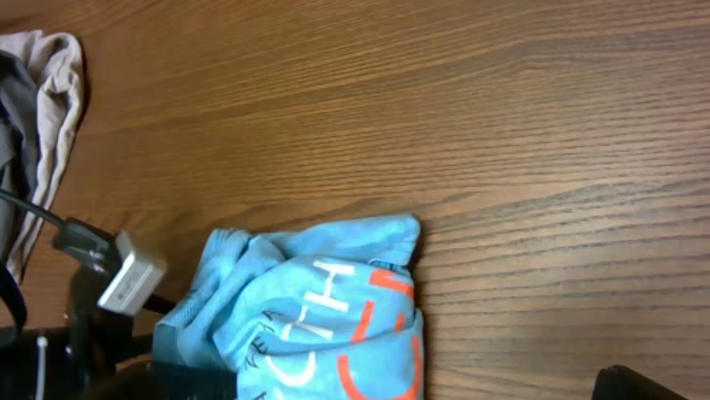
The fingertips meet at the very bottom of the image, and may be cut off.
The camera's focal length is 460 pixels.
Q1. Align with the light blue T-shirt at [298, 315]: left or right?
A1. Left

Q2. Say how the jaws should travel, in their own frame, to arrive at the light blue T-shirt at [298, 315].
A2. Left: 54mm; down: 116mm; forward: 183mm

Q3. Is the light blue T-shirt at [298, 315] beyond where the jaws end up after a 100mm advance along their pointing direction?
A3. Yes

